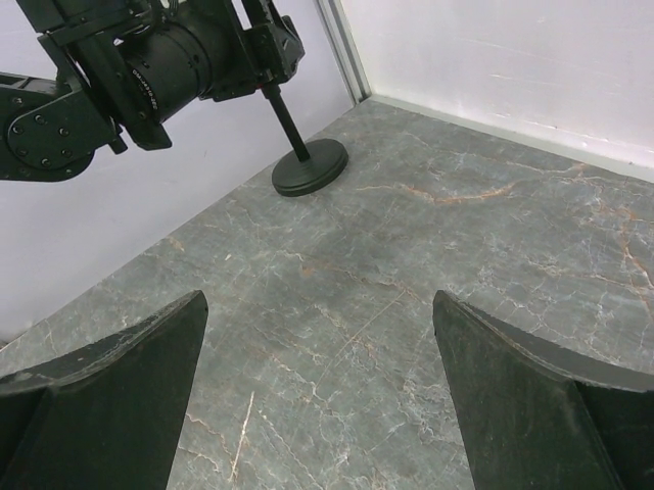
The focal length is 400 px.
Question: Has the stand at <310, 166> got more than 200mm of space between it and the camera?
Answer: yes

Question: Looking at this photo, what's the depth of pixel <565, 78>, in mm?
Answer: 376

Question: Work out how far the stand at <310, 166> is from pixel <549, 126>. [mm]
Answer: 285

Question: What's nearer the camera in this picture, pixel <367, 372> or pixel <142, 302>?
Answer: pixel <367, 372>

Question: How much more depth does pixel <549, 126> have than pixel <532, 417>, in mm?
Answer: 345

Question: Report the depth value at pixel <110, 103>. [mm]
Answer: 261

